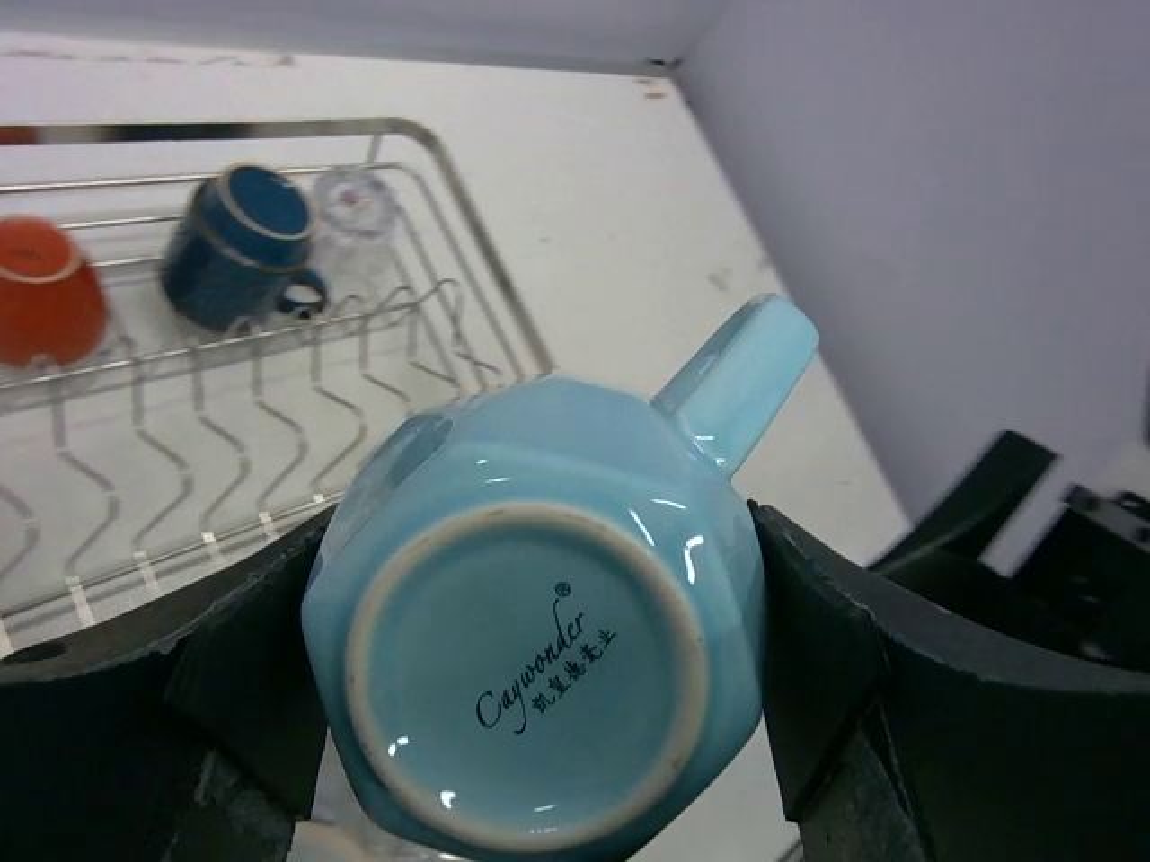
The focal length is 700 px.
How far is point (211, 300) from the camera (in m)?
0.377
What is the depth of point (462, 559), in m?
0.095
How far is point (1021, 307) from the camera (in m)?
0.650
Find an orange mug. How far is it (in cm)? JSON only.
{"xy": [44, 288], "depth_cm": 31.5}
